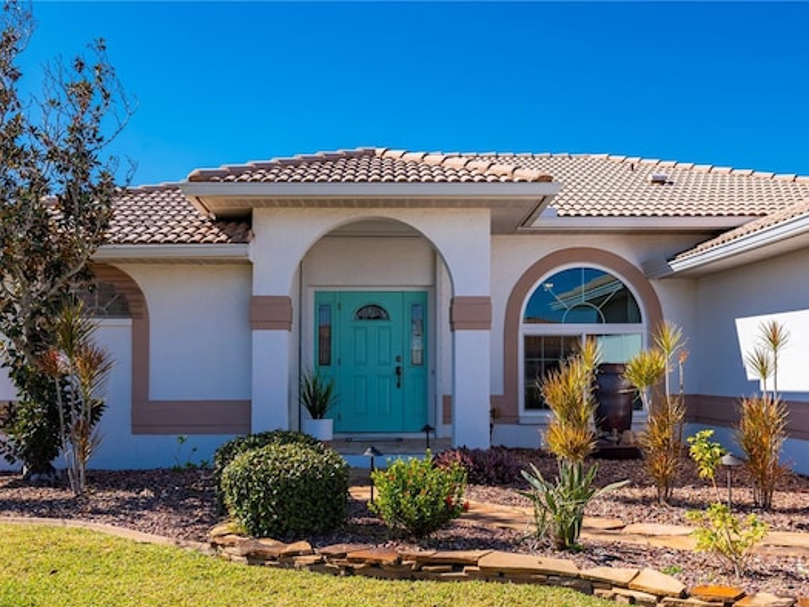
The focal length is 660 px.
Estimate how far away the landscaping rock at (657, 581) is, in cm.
454.7
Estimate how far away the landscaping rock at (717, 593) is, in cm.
435.9
